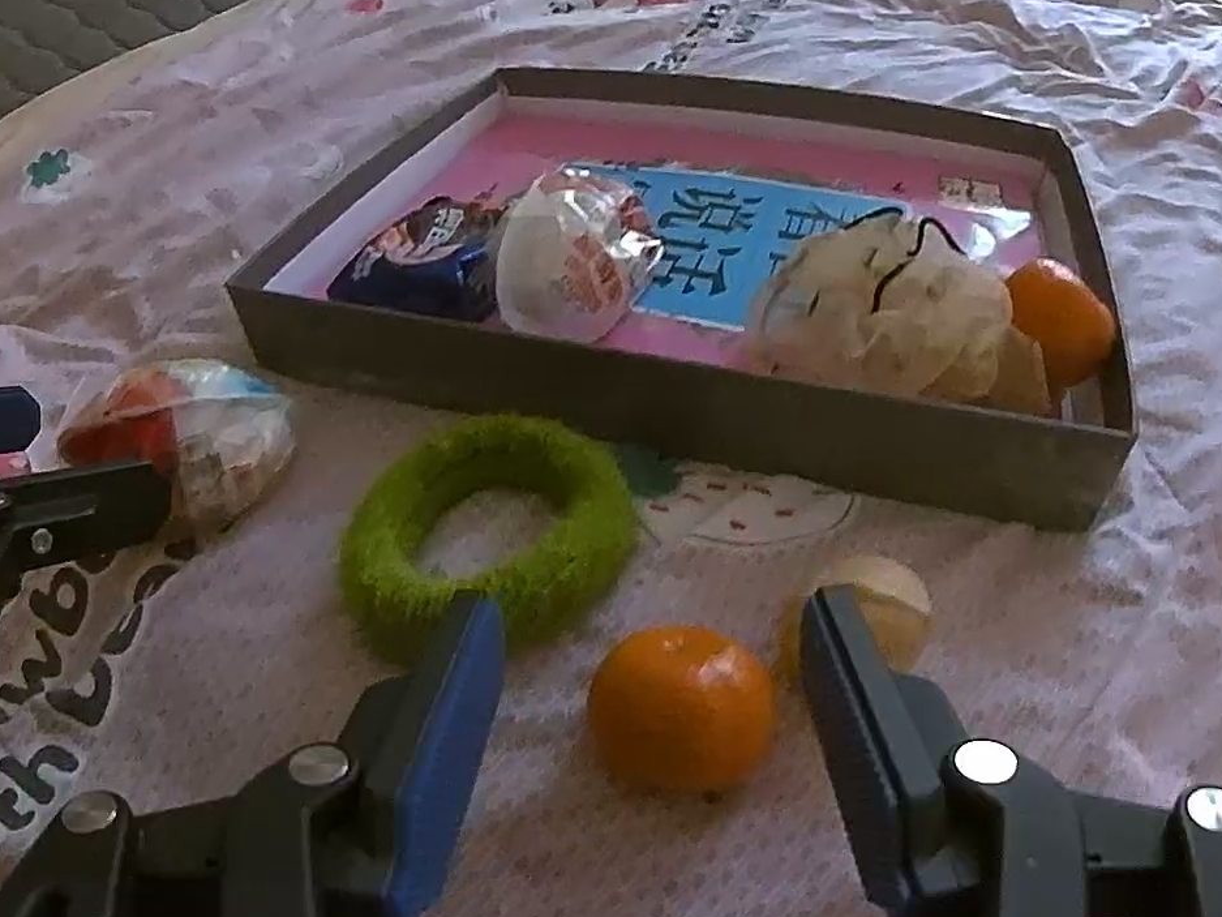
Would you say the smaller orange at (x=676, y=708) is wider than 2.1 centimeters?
Yes.

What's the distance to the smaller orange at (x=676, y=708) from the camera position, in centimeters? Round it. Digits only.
15

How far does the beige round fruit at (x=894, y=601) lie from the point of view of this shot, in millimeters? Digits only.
159

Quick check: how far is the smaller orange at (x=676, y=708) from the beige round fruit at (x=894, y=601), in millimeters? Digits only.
51

